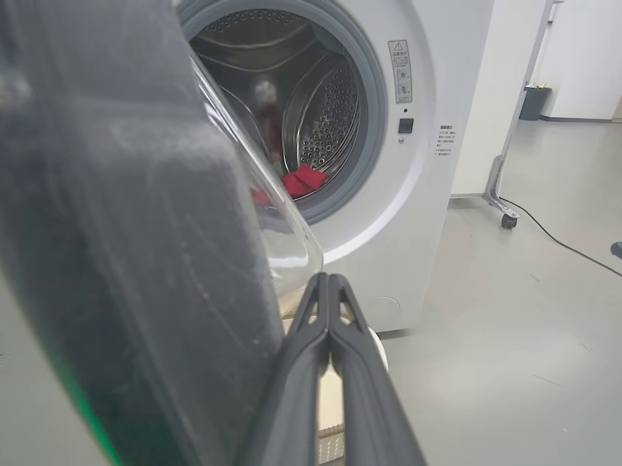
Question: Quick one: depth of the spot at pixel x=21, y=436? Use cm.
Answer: 42 centimeters.

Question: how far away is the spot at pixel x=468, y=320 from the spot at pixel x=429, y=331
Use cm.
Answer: 14 centimeters.

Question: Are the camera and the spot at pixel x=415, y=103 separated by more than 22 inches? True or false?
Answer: False.

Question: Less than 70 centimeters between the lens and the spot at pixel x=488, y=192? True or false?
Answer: False.

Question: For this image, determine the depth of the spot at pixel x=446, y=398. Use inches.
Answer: 24 inches.

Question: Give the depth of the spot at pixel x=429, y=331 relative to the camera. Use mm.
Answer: 766 millimeters.

